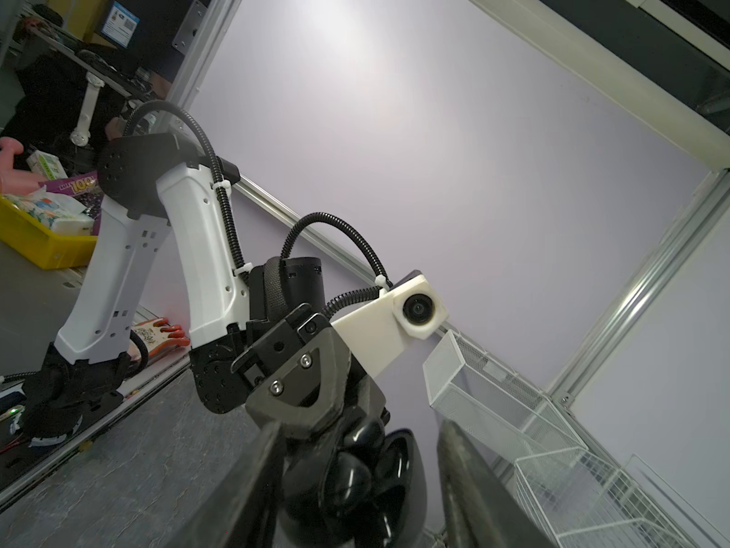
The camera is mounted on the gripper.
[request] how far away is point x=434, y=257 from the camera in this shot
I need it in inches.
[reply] Roughly 26.6 inches.
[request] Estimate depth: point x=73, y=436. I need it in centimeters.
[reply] Roughly 43.4 centimeters.
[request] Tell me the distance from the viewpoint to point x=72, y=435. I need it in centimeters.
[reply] Roughly 43.3 centimeters.
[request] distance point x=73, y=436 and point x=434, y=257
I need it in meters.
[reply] Roughly 0.668 meters.
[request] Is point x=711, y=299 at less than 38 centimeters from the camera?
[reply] No.
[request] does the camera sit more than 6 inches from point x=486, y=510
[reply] No.
